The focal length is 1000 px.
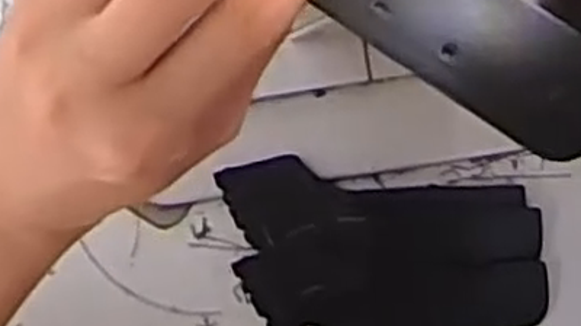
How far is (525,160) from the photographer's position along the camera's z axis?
0.434 meters

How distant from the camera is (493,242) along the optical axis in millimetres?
425

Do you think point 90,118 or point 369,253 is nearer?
point 90,118

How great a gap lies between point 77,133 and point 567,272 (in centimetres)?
26.1

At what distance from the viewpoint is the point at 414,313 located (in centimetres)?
42.5

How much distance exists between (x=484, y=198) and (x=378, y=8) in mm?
204

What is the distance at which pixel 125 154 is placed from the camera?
0.237 metres

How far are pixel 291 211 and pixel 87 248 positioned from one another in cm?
9.2

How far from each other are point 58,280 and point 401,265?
0.491 feet

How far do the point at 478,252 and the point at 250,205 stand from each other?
0.099 metres

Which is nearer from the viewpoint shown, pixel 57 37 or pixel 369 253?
pixel 57 37

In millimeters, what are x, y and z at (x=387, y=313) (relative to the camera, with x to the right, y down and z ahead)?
(41, 64, 425)

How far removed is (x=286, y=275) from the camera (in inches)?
16.81

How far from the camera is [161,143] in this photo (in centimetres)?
23.8

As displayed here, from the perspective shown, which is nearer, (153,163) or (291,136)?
(153,163)

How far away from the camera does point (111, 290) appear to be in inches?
17.44

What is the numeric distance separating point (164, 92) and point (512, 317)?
24.0 centimetres

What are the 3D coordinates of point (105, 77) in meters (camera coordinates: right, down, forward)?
(-0.042, -0.019, 0.231)

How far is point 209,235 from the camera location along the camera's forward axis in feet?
1.450

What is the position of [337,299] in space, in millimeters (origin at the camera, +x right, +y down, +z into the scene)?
(20, 58, 427)

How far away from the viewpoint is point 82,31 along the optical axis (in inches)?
9.08
